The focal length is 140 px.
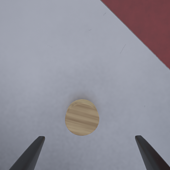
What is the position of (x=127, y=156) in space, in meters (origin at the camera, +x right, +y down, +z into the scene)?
(0.075, 0.127, 0.245)

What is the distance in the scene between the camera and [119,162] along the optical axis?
247 millimetres

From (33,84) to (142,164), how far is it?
23.7 cm

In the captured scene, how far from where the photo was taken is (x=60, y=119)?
0.756 feet

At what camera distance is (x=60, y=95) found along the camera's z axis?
0.737ft

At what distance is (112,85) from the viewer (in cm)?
22.5

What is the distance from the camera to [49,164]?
24.2cm

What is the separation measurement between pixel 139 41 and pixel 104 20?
0.206ft

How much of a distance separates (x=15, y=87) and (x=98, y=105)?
13.3cm

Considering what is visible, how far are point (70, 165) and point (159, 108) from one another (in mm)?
182

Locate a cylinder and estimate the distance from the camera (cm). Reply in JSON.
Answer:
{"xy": [82, 117], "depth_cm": 20.6}

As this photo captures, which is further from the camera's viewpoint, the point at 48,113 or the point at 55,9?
the point at 48,113

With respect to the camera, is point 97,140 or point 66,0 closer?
point 66,0

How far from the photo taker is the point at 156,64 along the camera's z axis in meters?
0.223

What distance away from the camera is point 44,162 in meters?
0.241

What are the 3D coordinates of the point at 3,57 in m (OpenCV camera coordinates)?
(-0.121, -0.041, 0.213)

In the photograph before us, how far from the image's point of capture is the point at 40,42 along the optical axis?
21.2cm
